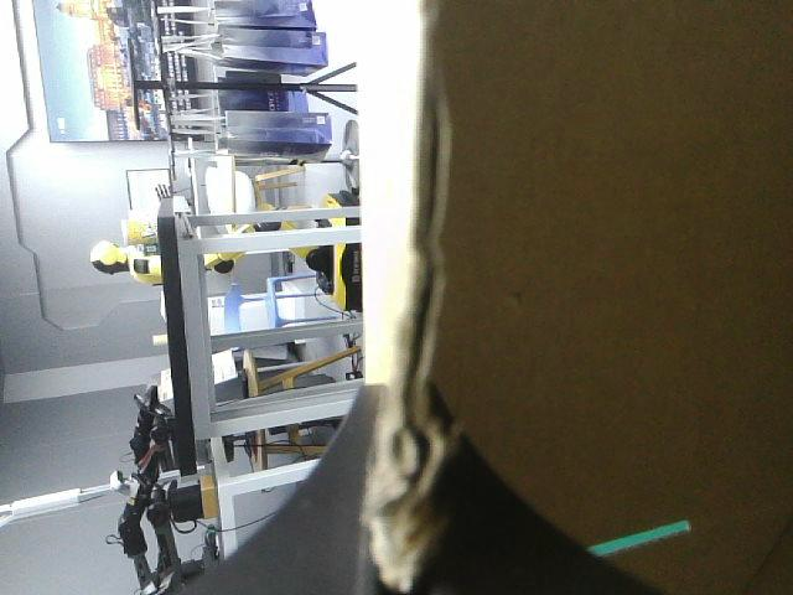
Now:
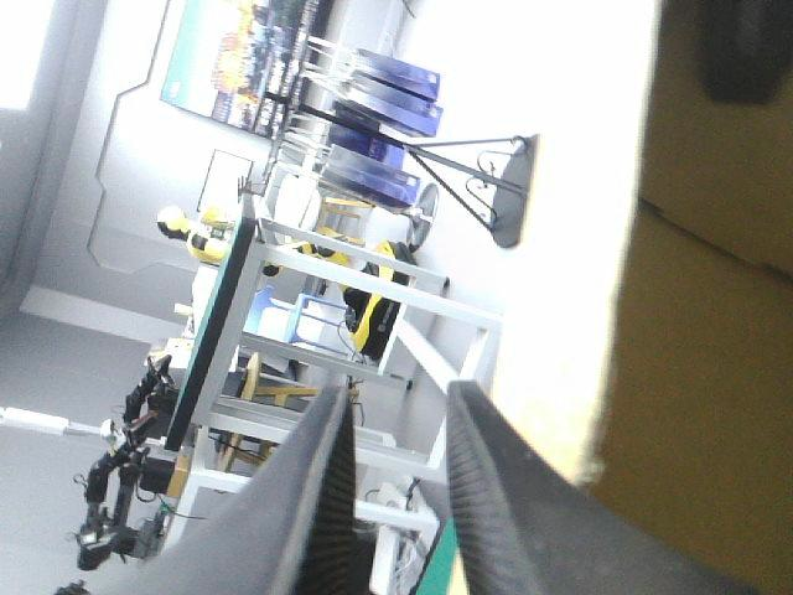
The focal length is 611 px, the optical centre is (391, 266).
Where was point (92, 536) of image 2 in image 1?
[151, 586]
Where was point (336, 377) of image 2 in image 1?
[335, 341]
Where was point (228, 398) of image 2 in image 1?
[229, 403]
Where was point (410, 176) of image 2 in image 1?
[318, 115]
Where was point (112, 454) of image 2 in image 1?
[132, 502]
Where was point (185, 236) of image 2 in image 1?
[125, 265]
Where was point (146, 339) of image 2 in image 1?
[139, 381]
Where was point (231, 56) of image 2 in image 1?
[105, 70]
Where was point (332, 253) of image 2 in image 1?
[279, 225]
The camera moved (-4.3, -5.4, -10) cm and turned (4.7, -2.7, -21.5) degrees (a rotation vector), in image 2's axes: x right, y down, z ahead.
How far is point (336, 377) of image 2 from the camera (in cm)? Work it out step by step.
In image 1: (335, 341)
Lens distortion: small
Without the rotation = (335, 341) rotated by (-4.7, 2.7, 21.5) degrees = (330, 370)
Disparity in y = 370 - 377 = -7 px, too small to triangulate
Depth ≈ 411.3 cm
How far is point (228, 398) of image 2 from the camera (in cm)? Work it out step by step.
In image 1: (229, 403)
Lens distortion: small
Without the rotation = (229, 403) rotated by (-4.7, 2.7, 21.5) degrees = (208, 389)
Disparity in x = 208 - 228 = -20 px
Pixels from centre = 208 - 391 = -183 px
Depth = (focal length · move right - pixels from centre · move ahead) / disparity = (611 · (-4.3) - (-183) · (-10)) / (-20) = (-2627.3 - 1830) / (-20) = -4457.3 / (-20) = 222.9 cm
